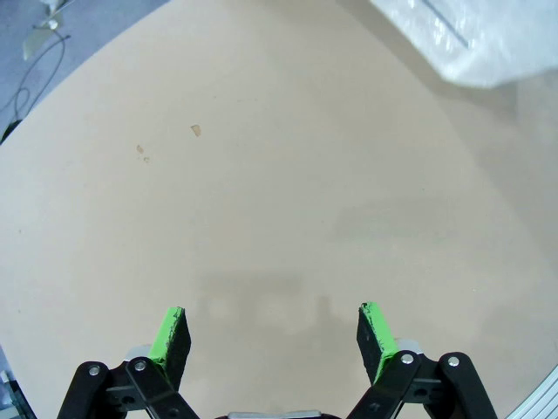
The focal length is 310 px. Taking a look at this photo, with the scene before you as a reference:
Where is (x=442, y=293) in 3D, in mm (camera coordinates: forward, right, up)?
(242, 134, -57)

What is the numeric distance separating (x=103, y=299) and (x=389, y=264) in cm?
26.2

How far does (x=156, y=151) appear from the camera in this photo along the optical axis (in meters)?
0.274

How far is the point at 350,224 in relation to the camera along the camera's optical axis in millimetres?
254

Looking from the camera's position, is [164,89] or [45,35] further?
[45,35]

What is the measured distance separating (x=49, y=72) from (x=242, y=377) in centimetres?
199.4

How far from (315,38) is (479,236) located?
0.809 feet

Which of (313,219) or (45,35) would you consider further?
(45,35)

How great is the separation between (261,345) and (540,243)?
0.284 m

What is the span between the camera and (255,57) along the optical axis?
279 mm

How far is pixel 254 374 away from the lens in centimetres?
24.4

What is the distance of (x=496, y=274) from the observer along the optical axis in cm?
23.9

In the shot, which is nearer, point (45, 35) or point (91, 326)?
point (91, 326)

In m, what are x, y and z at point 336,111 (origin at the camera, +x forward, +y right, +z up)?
(0.267, 0.046, 0.103)

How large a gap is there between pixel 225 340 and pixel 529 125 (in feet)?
1.222

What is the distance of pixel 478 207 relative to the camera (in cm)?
24.8

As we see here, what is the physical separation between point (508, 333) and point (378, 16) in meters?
0.348

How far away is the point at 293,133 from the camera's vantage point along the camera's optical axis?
26.7 cm

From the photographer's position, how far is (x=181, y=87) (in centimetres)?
28.1

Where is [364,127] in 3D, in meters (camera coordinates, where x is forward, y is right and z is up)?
(0.263, 0.070, 0.087)

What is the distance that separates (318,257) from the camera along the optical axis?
0.829 feet
